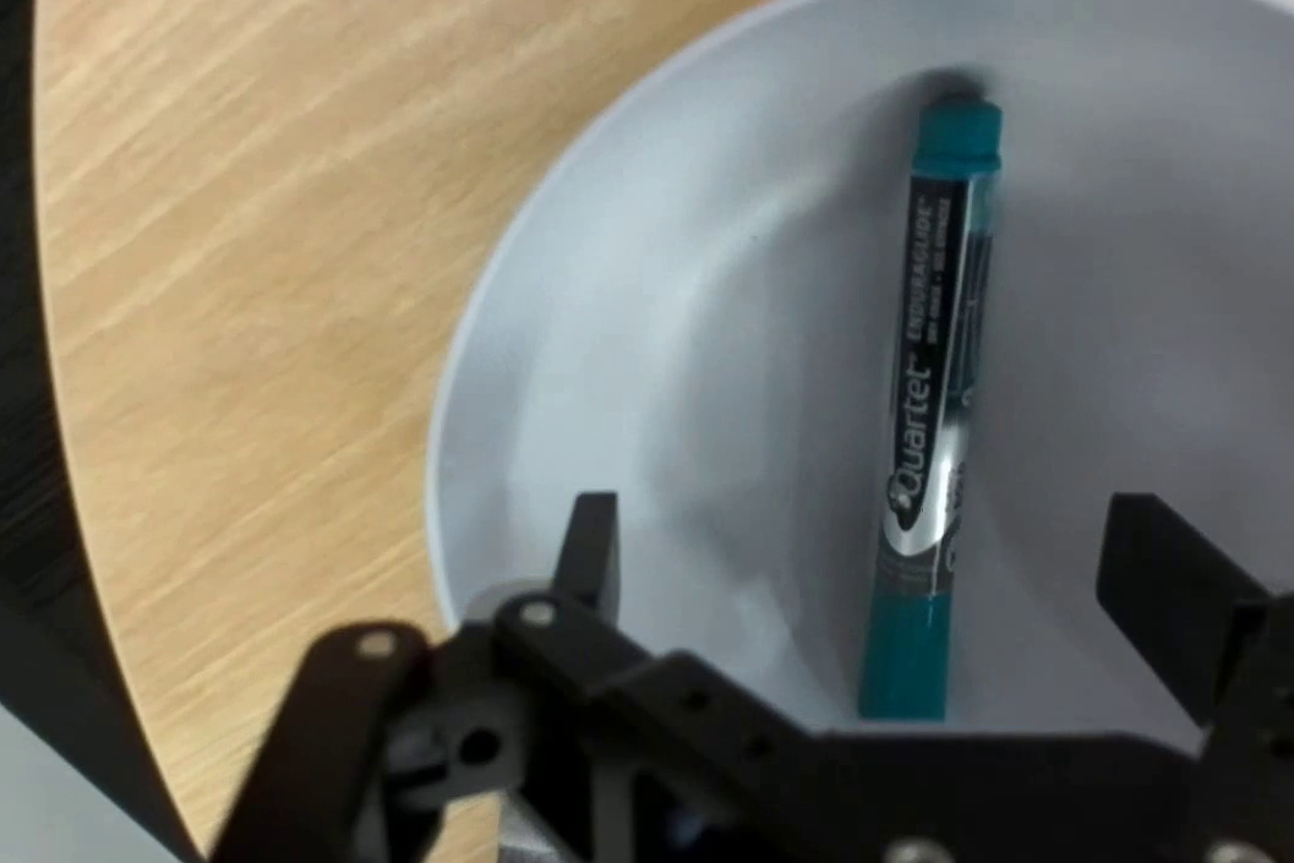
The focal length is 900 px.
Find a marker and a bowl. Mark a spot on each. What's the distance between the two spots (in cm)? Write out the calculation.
Marker: pixel (934, 350), depth ≈ 17.7 cm
Bowl: pixel (632, 350), depth ≈ 18.3 cm
Gap across the image ≈ 6.0 cm
Depth gap = 18.3 - 17.7 = 0.6 cm
Distance = √(gap across the image² + depth gap²) = √(6.0² + 0.6²) = 6.0 cm
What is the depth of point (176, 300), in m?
0.19
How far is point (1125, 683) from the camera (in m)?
0.19
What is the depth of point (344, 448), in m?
0.20
